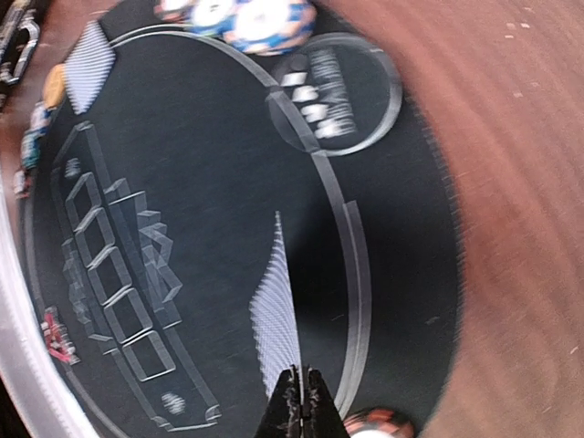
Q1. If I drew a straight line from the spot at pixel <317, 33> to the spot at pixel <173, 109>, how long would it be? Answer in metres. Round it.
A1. About 0.10 m.

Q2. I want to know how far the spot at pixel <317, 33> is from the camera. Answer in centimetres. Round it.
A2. About 14 cm.

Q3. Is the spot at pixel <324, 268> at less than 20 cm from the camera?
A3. Yes.

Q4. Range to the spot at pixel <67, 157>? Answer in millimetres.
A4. About 234 mm.

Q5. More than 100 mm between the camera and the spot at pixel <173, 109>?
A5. Yes.

